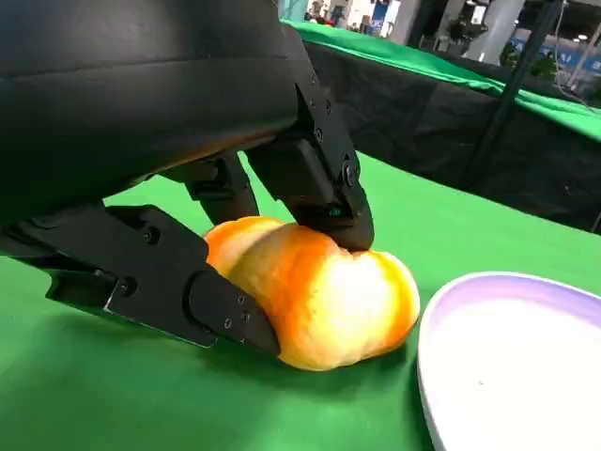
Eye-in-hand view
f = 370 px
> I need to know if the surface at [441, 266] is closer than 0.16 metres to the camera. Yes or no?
no
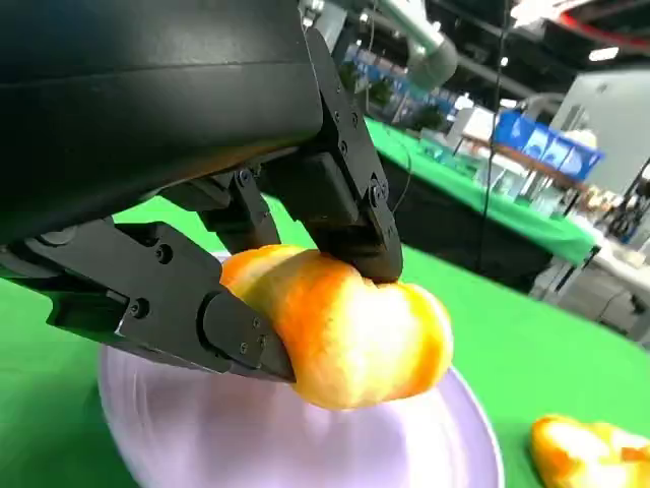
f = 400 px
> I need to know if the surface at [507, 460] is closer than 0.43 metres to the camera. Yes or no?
yes
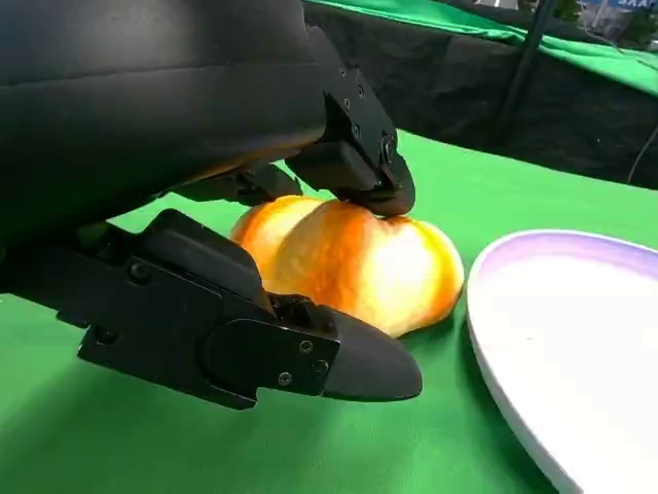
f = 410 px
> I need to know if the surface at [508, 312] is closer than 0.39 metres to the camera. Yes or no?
yes
